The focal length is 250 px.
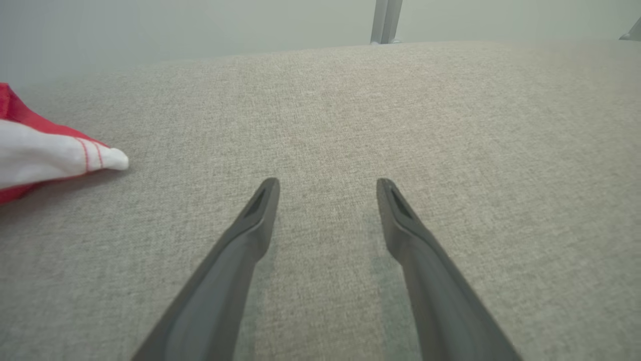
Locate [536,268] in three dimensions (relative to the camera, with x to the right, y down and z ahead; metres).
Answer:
(0.092, 0.041, 0.101)

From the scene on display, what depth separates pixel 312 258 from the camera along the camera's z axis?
10.2 centimetres

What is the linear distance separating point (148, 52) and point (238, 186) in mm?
499

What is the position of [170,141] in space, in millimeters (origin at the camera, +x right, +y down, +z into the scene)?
(-92, -19, 145)

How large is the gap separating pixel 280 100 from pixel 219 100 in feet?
0.15

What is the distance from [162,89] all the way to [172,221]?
0.412 ft

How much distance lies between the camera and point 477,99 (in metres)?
0.18

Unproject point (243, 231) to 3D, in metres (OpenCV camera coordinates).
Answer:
(-0.026, 0.019, 0.079)

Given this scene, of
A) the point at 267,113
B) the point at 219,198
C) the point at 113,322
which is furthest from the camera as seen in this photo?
the point at 267,113

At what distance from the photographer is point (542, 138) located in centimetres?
15.5

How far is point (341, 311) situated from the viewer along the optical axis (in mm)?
90

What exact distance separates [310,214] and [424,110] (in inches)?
4.50

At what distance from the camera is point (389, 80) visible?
197 millimetres

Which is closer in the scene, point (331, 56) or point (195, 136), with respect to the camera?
point (195, 136)

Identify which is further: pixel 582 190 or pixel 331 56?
pixel 331 56

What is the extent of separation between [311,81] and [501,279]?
6.72 inches

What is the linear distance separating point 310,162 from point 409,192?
5.4 centimetres

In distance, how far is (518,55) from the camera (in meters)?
0.25

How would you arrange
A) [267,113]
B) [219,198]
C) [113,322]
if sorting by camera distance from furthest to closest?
[267,113] → [219,198] → [113,322]

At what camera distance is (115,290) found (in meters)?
0.09

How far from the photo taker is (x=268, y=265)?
0.10 m

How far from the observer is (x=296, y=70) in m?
0.20

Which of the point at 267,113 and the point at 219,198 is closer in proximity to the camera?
the point at 219,198
